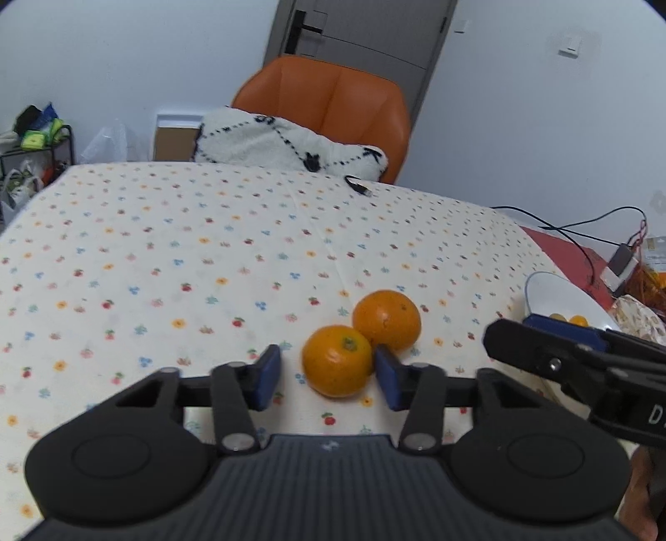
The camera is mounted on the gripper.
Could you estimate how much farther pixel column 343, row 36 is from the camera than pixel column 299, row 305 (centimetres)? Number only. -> 97.8
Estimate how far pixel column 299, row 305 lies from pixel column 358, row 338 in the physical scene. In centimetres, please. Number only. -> 6.6
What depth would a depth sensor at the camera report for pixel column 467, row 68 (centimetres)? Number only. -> 114.5
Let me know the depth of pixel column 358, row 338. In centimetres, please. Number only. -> 15.9
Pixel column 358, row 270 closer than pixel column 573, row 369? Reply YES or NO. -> NO
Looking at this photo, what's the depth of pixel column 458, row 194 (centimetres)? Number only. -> 130.3
